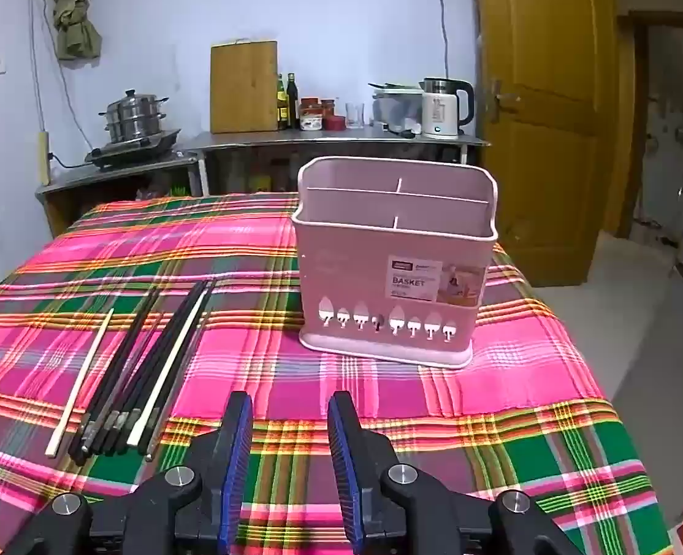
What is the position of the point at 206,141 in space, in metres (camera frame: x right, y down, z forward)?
(-0.525, -0.557, 1.387)

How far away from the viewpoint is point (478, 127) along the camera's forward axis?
1.451m

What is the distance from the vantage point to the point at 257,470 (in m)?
0.204

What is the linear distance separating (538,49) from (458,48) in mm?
434

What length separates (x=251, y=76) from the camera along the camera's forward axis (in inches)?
59.01

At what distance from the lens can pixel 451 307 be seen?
10.64 inches

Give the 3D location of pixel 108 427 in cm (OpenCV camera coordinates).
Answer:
(-16.3, 10.6, 21.5)

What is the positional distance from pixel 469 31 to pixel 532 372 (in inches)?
73.71

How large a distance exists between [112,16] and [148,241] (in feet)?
5.426

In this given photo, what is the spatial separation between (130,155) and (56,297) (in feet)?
3.521

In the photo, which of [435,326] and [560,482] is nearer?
[560,482]

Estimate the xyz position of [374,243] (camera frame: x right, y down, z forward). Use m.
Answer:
(0.023, -0.023, 0.257)

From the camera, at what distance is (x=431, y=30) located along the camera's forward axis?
1512 millimetres

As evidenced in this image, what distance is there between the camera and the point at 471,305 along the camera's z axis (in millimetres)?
266

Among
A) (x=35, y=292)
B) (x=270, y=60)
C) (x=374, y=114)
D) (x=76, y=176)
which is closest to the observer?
(x=35, y=292)

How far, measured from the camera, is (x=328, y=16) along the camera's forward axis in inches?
57.03

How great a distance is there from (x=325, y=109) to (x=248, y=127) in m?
0.362

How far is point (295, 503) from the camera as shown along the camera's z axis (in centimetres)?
18.5

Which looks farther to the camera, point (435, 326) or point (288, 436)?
point (435, 326)

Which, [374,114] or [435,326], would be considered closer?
[435,326]

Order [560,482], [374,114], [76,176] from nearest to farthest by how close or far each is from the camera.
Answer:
[560,482] → [76,176] → [374,114]

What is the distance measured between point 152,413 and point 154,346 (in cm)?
8.2

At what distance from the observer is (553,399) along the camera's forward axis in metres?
0.246
